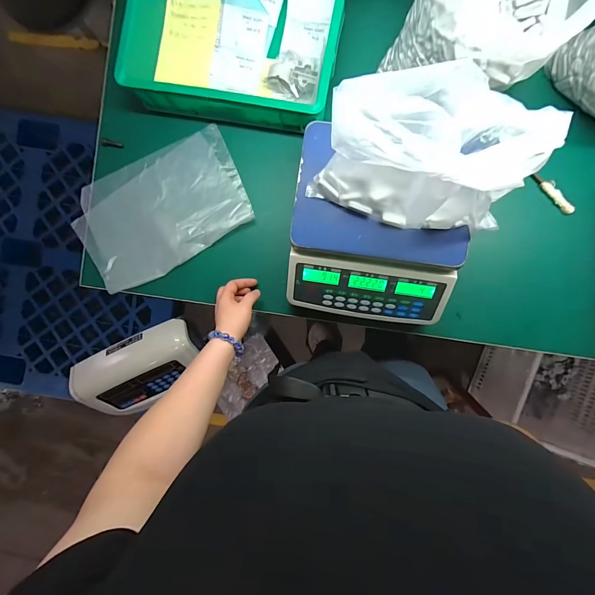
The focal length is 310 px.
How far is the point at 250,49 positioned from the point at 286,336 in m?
0.888

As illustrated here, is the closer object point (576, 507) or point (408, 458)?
point (576, 507)

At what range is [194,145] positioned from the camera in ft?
1.900

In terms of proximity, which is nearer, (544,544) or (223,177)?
(544,544)

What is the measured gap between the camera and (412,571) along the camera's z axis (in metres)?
0.293

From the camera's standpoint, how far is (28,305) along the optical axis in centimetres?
129.3

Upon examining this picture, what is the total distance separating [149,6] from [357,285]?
61.1 cm

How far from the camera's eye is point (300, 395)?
1.248ft

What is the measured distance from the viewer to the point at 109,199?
1.935 ft

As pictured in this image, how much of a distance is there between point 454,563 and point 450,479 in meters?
0.068

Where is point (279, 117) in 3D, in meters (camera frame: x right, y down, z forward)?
(-0.030, -0.307, 0.535)

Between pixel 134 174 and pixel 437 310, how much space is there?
0.586 m

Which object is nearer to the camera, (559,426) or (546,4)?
(546,4)

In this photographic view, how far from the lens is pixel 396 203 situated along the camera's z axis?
426 millimetres

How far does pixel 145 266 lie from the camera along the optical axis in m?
0.572

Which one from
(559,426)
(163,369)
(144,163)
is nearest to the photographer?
(144,163)

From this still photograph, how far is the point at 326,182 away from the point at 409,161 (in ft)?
0.575

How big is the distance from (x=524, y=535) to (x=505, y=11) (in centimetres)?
61.4

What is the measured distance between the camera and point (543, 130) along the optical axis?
29.3 cm

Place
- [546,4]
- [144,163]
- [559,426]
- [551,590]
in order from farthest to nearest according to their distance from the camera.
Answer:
1. [559,426]
2. [144,163]
3. [546,4]
4. [551,590]

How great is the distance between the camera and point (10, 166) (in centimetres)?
129.5

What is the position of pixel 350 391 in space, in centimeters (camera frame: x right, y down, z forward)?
(6.2, 11.1, 36.7)

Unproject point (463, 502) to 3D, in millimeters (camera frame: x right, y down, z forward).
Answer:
(163, 201, 306)
